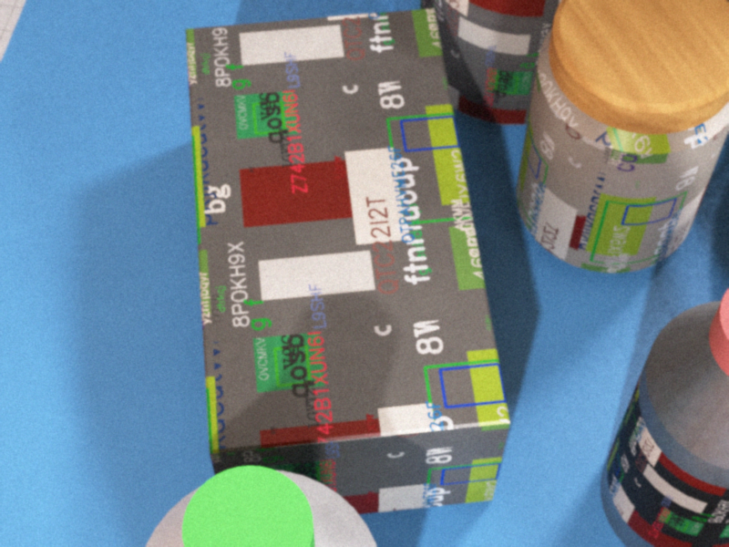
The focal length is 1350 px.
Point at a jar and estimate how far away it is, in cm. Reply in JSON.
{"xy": [624, 129], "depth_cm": 43.0}
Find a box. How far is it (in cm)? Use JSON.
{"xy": [342, 262], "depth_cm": 43.2}
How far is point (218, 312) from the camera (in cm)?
42.3
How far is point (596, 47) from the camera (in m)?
0.431
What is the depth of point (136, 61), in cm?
55.7
